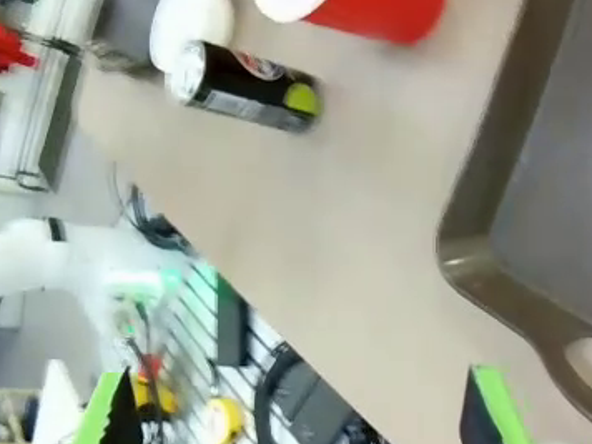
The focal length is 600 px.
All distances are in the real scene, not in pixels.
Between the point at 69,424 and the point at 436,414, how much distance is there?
2.905 feet

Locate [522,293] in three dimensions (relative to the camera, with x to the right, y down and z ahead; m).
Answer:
(0.127, 0.040, 0.320)

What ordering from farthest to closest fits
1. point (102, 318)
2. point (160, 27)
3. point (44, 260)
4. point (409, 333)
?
1. point (102, 318)
2. point (44, 260)
3. point (160, 27)
4. point (409, 333)

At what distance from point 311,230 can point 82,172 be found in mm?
3603

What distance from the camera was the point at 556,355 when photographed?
0.925 ft

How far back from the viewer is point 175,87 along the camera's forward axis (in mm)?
442

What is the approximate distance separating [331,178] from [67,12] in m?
4.173

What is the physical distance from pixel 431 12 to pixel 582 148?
150mm

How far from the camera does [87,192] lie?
144.41 inches

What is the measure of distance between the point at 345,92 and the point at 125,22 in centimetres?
49.5

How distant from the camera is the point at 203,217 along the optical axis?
610mm

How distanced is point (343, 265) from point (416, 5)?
195mm

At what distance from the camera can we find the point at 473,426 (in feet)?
0.412

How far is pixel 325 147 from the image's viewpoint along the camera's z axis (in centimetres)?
47.8

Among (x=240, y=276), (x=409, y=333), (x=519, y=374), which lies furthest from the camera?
(x=240, y=276)

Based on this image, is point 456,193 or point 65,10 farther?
point 65,10

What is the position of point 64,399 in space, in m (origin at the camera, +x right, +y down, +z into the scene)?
(-0.452, 0.349, 1.086)

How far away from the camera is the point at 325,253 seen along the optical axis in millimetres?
466

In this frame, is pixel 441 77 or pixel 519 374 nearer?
pixel 519 374

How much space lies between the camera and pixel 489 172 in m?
0.338

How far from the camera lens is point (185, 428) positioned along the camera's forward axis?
2.868ft

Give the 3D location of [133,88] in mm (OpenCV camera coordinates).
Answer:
(-222, -182, 794)

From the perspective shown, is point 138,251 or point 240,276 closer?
point 240,276
